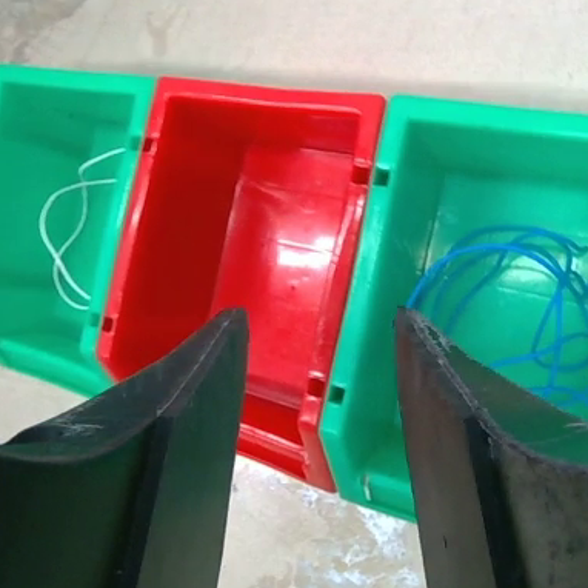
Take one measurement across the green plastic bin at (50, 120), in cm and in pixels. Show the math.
Actual size ~ 17.9 cm
Edges: (20, 369), (65, 71)
Size in the image = sqrt((65 - 20)**2 + (369 - 71)**2) = 301 px
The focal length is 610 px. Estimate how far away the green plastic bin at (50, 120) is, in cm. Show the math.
Depth = focal length * actual size / size in the image = 610 * 17.9 / 301 = 36.3 cm
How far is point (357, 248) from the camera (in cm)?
24.8
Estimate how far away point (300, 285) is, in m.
0.338
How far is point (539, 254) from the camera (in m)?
0.289
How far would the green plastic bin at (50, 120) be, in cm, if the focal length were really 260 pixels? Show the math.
Depth = focal length * actual size / size in the image = 260 * 17.9 / 301 = 15.5 cm
